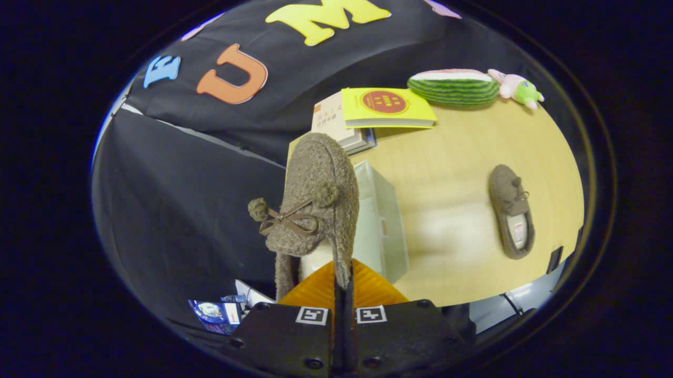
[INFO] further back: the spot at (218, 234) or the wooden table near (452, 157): the spot at (218, 234)
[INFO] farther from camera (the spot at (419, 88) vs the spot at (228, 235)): the spot at (228, 235)
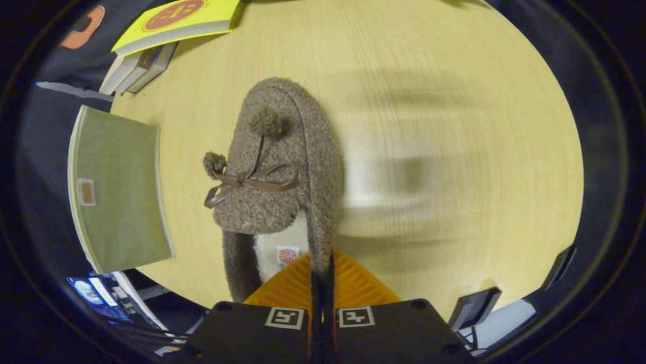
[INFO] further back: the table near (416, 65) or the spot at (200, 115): the spot at (200, 115)
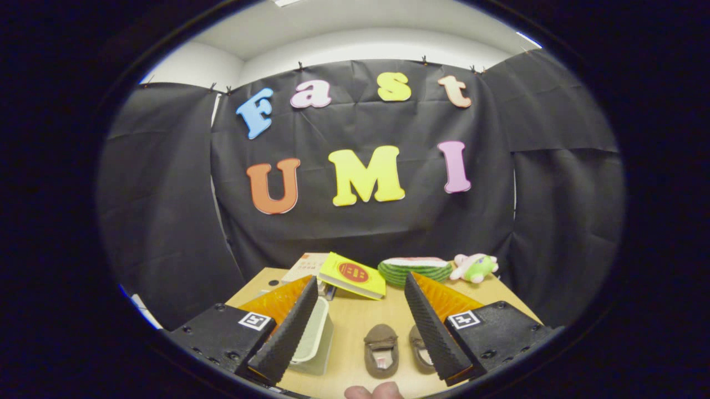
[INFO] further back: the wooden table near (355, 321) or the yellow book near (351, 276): the yellow book
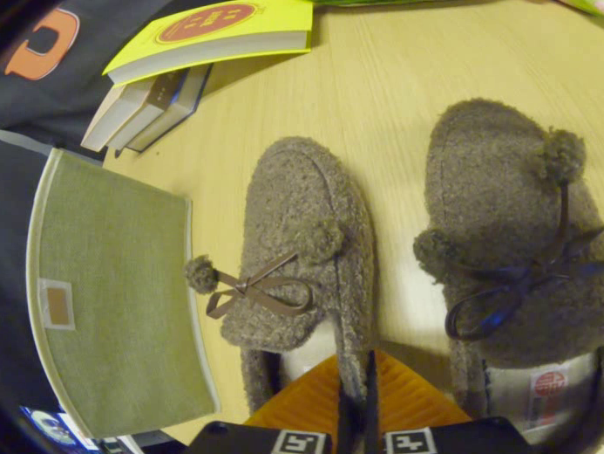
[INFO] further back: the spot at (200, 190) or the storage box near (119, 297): the spot at (200, 190)
